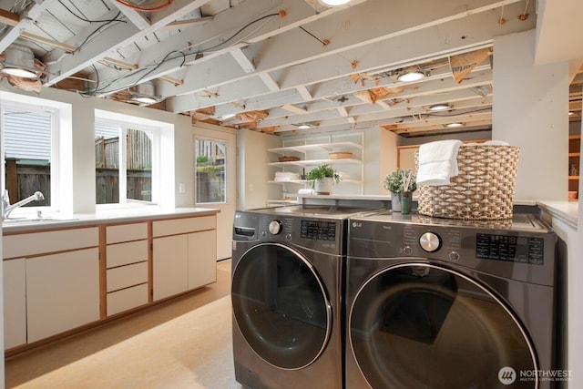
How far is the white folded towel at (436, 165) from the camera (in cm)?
114.8
